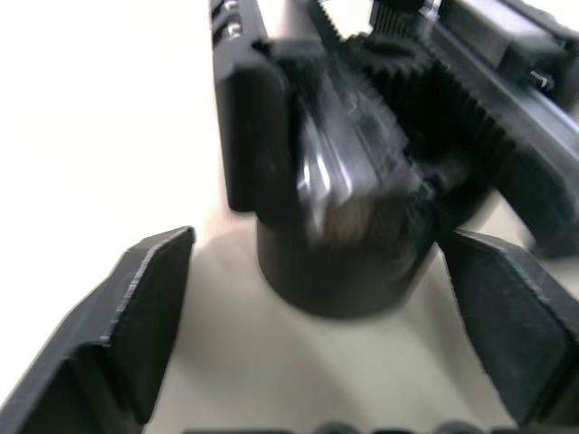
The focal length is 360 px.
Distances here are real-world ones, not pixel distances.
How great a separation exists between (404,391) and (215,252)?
0.06 meters

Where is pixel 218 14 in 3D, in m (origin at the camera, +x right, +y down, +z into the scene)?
(-0.016, -0.045, 0.080)

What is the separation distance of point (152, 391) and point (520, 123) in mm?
85

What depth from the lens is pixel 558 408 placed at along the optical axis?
0.06 meters

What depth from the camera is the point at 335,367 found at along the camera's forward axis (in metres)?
0.09

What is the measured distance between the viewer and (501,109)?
6.5 cm

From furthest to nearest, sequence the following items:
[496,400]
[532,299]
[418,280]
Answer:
[418,280] → [496,400] → [532,299]

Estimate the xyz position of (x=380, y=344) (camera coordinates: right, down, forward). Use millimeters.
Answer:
(24, 34, 94)

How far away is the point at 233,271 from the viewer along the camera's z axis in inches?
4.12

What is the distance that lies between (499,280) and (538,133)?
0.096ft

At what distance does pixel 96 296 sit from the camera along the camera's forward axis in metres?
0.06

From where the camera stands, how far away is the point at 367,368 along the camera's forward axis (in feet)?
0.29

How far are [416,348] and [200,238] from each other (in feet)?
0.23

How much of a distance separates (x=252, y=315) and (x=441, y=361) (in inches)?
1.99

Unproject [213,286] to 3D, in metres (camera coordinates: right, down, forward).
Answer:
(-0.021, 0.020, 0.101)

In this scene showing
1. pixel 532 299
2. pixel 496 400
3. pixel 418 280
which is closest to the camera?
pixel 532 299

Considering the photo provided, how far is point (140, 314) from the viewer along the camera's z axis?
6.6 cm

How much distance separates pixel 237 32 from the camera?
0.07m

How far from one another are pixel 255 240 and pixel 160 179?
4.2 centimetres

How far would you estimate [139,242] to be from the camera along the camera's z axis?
0.280ft

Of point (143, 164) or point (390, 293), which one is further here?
point (143, 164)

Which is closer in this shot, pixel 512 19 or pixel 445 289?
pixel 512 19
